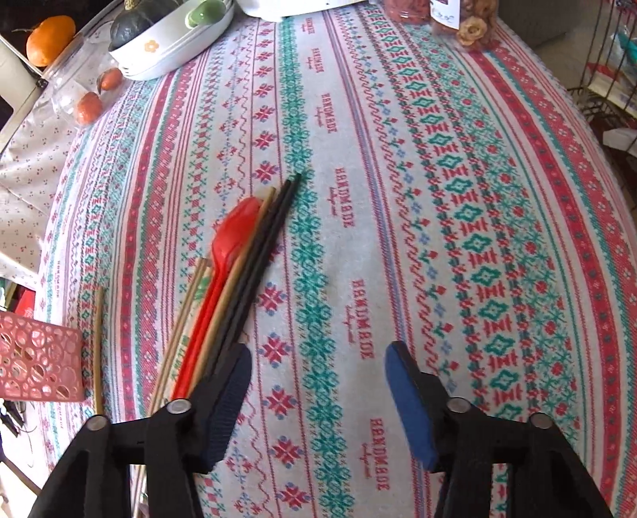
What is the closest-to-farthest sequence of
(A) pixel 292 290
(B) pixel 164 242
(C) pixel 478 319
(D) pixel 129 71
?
1. (C) pixel 478 319
2. (A) pixel 292 290
3. (B) pixel 164 242
4. (D) pixel 129 71

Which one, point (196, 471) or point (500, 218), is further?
point (500, 218)

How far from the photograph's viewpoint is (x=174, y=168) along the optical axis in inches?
8.44

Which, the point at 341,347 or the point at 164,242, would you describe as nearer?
the point at 341,347

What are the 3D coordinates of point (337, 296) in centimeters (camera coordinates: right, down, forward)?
(0.9, 1.5, 15.3)

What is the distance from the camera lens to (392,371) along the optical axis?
0.352 ft

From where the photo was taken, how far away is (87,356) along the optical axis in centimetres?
19.2

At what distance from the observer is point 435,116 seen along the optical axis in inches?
6.58

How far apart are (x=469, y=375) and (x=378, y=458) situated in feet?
0.202

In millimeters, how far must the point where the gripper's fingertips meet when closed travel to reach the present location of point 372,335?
29

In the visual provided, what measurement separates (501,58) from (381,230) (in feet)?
0.666

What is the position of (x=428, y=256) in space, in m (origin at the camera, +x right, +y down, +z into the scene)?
(0.057, -0.006, 0.146)

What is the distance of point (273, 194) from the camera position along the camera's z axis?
7.13 inches

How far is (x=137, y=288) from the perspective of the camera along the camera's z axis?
0.192m

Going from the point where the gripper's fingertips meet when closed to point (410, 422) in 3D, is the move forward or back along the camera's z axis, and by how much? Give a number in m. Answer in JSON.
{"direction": "back", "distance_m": 0.047}

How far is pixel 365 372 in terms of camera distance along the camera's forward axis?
0.138 meters

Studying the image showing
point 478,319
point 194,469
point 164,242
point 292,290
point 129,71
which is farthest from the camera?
point 129,71

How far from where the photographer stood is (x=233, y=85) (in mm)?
227

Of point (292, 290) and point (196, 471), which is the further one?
point (292, 290)

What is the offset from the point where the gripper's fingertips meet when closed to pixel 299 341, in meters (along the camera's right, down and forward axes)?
(-0.012, 0.002, 0.022)

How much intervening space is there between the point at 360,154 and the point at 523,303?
0.130m

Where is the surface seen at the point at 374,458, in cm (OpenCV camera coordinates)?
(2.8, 9.6, 12.4)

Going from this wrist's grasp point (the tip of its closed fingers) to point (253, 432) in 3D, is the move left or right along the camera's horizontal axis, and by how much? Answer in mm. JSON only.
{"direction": "left", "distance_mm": 39}

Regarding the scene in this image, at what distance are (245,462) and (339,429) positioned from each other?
0.061 meters

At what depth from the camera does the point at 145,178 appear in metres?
0.223

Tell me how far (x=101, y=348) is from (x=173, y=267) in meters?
0.106
